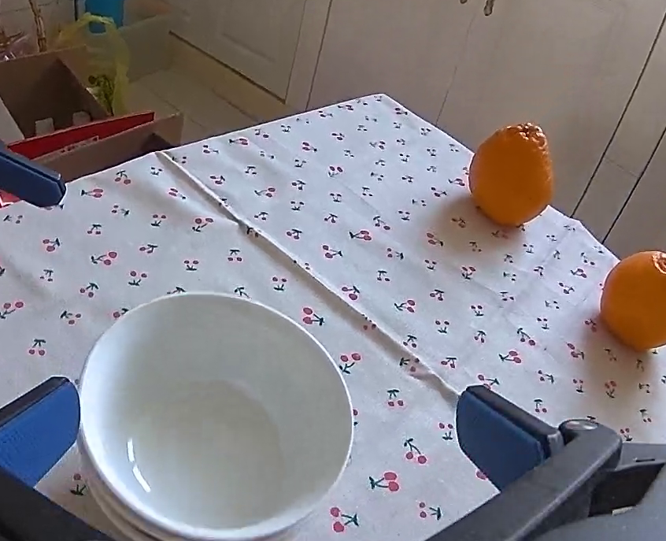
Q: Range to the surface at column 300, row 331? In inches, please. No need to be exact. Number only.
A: 10
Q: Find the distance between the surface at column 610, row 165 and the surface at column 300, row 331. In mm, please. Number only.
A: 1018
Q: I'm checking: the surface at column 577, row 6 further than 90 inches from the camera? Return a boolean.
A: false
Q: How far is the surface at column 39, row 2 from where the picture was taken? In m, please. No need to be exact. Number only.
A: 1.56
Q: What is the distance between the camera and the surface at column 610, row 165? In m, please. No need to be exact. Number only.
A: 1.07
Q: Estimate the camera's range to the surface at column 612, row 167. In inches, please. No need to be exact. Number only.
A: 42
